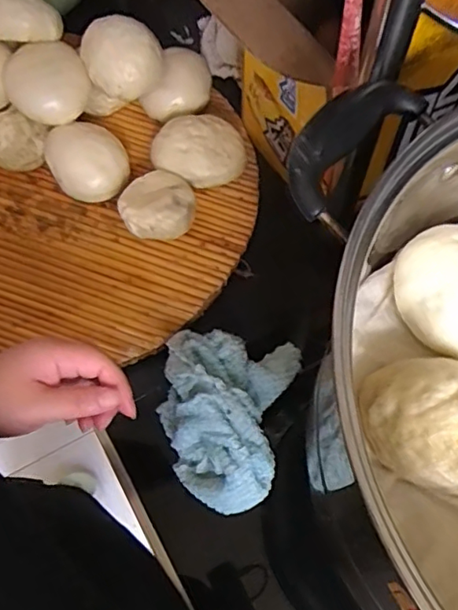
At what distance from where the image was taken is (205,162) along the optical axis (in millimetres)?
615

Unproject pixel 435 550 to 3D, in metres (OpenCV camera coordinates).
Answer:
(0.120, 0.143, 0.316)

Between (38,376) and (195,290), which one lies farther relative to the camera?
(195,290)

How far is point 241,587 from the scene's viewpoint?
980 mm

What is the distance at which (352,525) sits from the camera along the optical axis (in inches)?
16.50

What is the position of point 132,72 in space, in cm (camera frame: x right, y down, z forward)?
(-10.1, -24.5, 60.9)

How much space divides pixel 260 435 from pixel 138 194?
0.278m

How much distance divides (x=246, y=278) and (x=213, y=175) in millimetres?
117

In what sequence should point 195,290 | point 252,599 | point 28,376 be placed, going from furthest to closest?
1. point 252,599
2. point 195,290
3. point 28,376

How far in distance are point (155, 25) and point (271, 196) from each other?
1.125 feet

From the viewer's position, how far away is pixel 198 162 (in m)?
0.614

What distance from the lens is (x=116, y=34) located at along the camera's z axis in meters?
0.599

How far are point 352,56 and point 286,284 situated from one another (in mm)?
264

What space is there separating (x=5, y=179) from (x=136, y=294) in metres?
0.213

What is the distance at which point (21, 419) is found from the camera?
35.7cm

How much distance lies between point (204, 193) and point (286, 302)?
153 millimetres

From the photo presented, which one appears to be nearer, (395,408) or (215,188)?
(395,408)

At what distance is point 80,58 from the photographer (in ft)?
2.054

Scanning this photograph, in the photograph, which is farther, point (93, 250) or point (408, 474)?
point (93, 250)

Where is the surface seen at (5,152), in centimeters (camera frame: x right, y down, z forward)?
(-24.3, -16.6, 63.0)

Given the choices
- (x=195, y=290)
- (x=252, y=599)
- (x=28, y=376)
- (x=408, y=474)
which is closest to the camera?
(x=408, y=474)

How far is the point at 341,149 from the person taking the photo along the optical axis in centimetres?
31.4

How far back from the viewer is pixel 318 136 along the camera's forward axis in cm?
31.2
